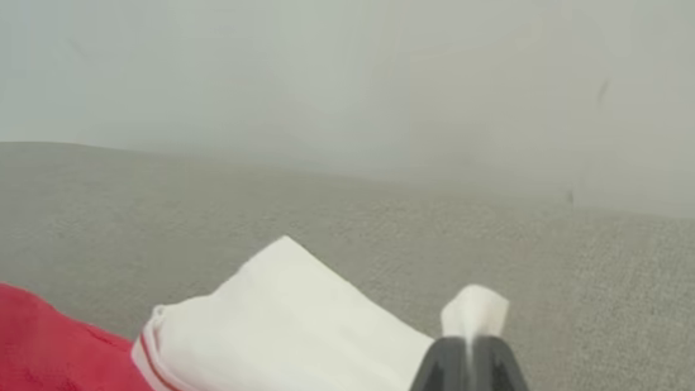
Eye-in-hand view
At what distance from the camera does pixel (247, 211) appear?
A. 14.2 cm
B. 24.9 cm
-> B. 24.9 cm
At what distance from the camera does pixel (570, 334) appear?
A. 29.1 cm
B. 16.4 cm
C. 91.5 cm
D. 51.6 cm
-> B. 16.4 cm
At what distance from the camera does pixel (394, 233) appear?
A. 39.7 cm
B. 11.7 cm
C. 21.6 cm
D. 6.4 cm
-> C. 21.6 cm
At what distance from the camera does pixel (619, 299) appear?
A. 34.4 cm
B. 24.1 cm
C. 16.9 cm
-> C. 16.9 cm
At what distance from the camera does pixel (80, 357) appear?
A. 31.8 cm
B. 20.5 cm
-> B. 20.5 cm
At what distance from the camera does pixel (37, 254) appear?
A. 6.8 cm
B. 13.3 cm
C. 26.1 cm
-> C. 26.1 cm
